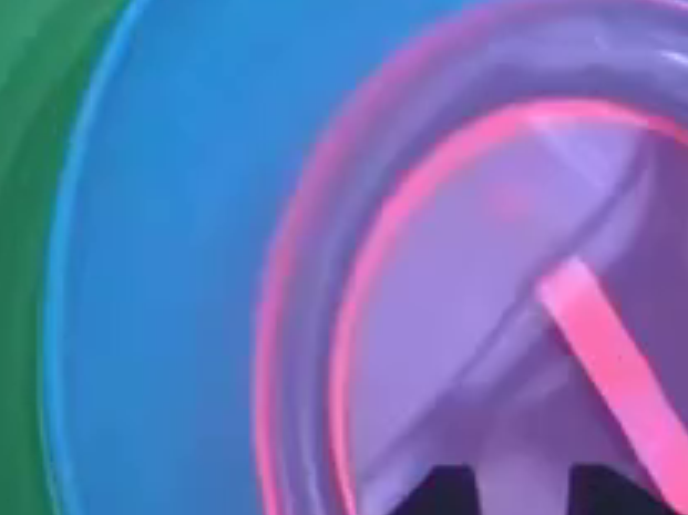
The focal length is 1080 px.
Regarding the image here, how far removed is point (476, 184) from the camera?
0.214 m

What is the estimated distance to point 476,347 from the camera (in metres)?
0.207

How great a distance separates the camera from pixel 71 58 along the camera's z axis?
17.8cm

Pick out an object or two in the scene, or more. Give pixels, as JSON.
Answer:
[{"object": "pink plate", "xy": [626, 397]}]

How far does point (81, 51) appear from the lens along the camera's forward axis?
179 mm

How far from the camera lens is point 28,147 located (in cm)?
17.3
